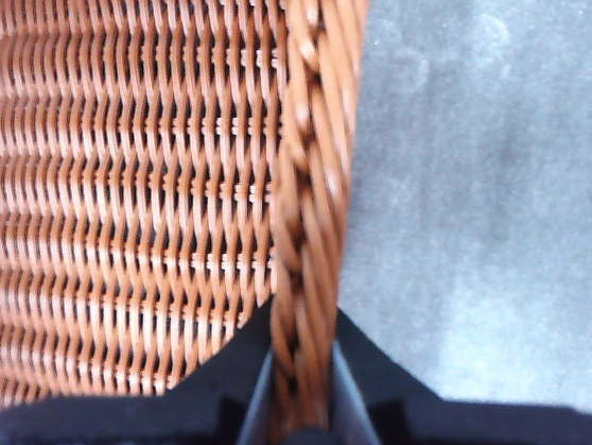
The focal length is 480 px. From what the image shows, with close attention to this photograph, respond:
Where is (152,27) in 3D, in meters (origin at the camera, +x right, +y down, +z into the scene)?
(-0.046, -0.063, 0.155)

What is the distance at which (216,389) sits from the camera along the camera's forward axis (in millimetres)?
82

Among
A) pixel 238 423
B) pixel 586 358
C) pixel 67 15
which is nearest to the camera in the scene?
pixel 238 423

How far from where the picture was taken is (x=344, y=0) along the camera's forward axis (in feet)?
0.309

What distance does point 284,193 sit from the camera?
0.097 metres

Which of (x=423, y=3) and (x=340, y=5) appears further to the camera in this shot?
(x=423, y=3)

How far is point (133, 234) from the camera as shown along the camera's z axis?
0.160 metres

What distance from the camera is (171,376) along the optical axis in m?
0.159

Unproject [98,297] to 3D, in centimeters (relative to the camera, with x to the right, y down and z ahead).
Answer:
(-6.6, 2.5, 16.3)

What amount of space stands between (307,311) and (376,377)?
19 mm

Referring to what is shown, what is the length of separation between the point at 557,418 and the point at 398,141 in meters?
0.107

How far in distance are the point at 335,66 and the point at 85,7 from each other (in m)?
0.110

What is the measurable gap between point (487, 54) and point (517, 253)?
61mm

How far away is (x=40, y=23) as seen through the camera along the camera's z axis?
0.544ft

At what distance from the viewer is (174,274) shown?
0.158 m

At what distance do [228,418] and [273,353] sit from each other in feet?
0.094

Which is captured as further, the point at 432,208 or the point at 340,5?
the point at 432,208

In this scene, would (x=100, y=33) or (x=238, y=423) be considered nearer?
(x=238, y=423)

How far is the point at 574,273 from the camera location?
0.142 metres

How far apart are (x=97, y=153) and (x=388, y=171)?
0.097 metres

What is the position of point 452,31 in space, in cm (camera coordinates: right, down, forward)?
(4.8, -5.8, 14.5)

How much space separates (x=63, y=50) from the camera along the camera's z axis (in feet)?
0.535

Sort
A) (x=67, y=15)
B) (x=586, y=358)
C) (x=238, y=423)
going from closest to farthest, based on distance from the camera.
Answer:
(x=238, y=423) < (x=586, y=358) < (x=67, y=15)
